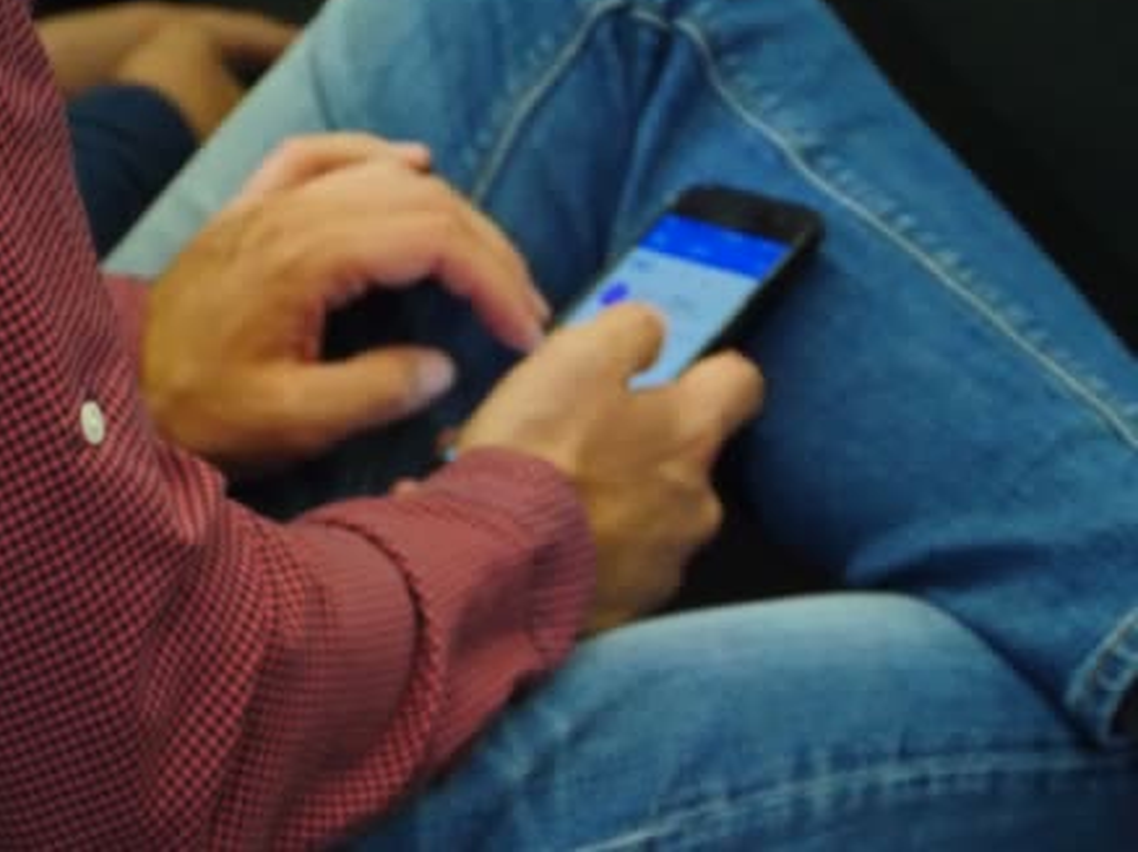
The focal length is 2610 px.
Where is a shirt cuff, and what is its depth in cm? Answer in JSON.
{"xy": [480, 584], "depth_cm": 84.2}
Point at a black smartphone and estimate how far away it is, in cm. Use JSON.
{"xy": [707, 269], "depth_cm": 98.8}
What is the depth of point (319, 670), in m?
0.773
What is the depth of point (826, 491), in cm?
96.5
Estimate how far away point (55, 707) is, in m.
0.717
